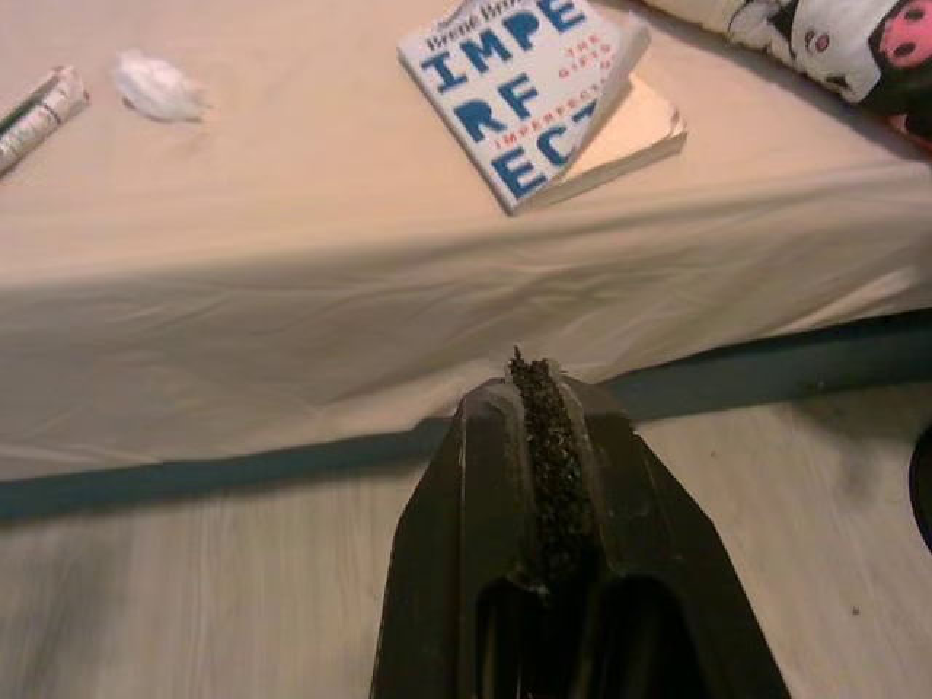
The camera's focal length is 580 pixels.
Q: gripper aperture needed for the white tissue near column 153, row 86?
A: Around 4.0 cm across.
